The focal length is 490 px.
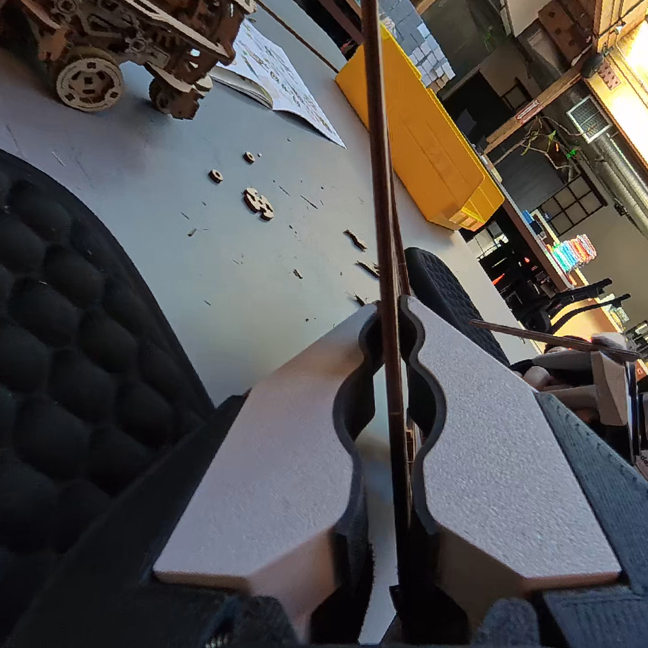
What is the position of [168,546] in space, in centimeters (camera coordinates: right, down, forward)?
(-2.1, 3.1, 7.1)

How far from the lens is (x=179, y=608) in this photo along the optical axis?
2.48 inches

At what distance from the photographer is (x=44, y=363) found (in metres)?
0.128

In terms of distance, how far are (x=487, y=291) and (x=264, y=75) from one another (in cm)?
49.3

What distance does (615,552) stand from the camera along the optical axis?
0.060 metres

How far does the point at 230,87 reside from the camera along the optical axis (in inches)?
15.46

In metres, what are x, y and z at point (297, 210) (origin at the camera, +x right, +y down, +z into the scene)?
(-0.014, -0.079, 0.353)

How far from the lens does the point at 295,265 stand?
0.986 ft

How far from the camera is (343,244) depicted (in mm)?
385

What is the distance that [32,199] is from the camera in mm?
155

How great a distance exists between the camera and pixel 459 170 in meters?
0.676

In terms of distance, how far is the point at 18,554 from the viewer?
0.101 m

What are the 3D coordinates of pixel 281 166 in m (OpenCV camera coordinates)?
(-0.026, -0.118, 0.381)
